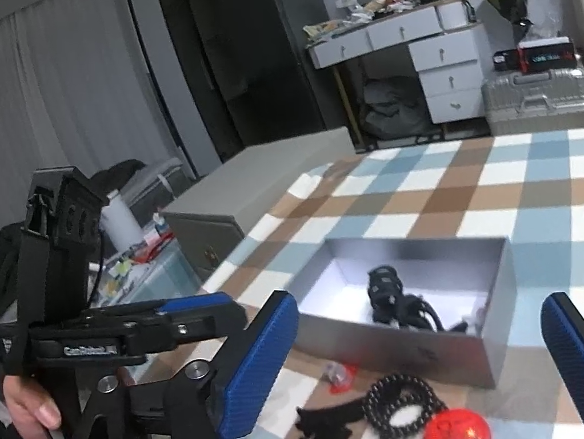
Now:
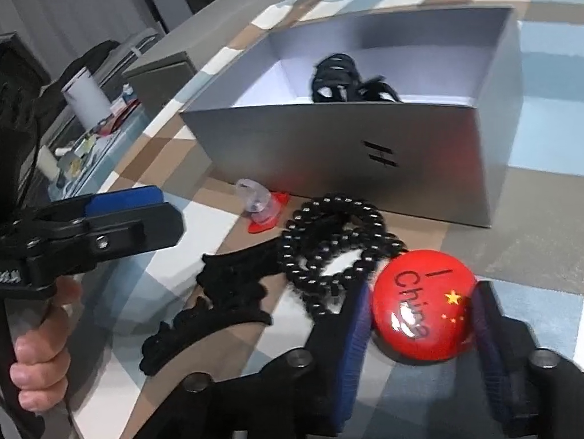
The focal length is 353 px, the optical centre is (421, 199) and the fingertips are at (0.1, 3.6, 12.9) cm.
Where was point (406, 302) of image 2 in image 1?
[445, 438]
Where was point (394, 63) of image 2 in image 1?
[425, 270]
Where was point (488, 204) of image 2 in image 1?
[494, 377]
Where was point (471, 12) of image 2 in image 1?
[478, 243]
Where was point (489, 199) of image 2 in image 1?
[495, 375]
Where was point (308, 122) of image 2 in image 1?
[377, 335]
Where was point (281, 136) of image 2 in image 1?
[357, 338]
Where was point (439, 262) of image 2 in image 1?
[464, 415]
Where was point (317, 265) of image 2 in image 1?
[387, 417]
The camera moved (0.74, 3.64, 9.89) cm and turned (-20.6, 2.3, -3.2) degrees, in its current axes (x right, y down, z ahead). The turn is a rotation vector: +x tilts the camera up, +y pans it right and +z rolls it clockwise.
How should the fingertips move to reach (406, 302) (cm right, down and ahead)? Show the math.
In image 1: (445, 438)
Lens distortion: too large to triangulate
Depth ~ 12.0 cm
Right of the camera = (x - centre x) * depth / focal length = (406 - 421) * 12.0 / 353 = -0.5 cm
Down from the camera = (y - centre y) * depth / focal length = (302 - 199) * 12.0 / 353 = 3.5 cm
Offset = (right, down, depth) - fingertips = (-0.5, 3.5, 12.0) - (0.1, 3.6, 12.9) = (-0.6, -0.1, -0.9) cm
Would the fingertips close on that exact spot? yes
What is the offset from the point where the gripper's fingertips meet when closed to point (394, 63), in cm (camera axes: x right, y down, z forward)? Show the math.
In image 1: (425, 270)
Lens distortion: too large to triangulate
Depth ~ 21.3 cm
Right of the camera ~ -1.7 cm
Down from the camera ~ -8.7 cm
Offset = (right, down, depth) - fingertips = (-1.7, -8.7, 21.3) - (0.1, 3.6, 12.9) = (-1.8, -12.3, 8.4) cm
Would the fingertips close on that exact spot? no
